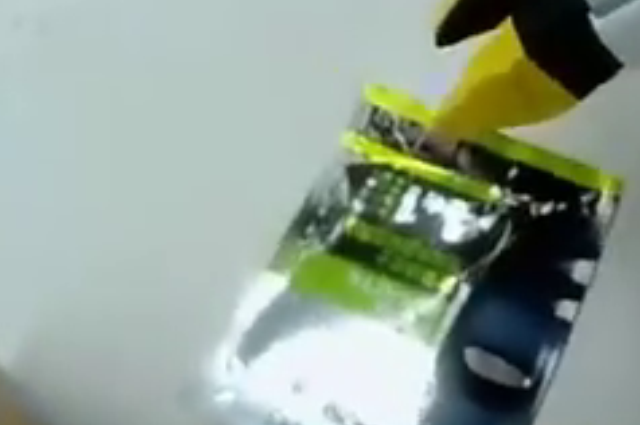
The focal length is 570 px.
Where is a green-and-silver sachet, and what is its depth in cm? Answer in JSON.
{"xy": [423, 310], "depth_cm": 21.2}
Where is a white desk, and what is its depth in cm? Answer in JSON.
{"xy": [114, 14], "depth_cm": 32.2}
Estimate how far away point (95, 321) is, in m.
0.221
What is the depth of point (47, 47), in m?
0.318
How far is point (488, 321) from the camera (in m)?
0.207
